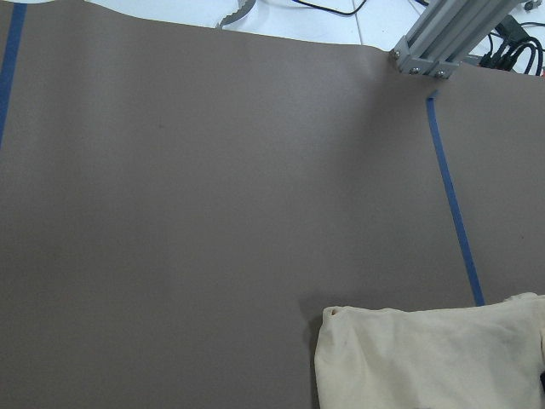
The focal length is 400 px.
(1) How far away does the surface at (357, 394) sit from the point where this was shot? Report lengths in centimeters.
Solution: 28.2 centimeters.
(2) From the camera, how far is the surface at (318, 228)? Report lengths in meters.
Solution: 0.335 meters.
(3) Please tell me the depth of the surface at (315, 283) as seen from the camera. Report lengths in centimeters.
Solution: 31.6 centimeters.
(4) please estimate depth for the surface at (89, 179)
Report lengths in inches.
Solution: 11.7 inches.
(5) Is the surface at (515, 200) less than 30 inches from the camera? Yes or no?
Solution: Yes.
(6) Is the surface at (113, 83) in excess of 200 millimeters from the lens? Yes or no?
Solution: Yes.
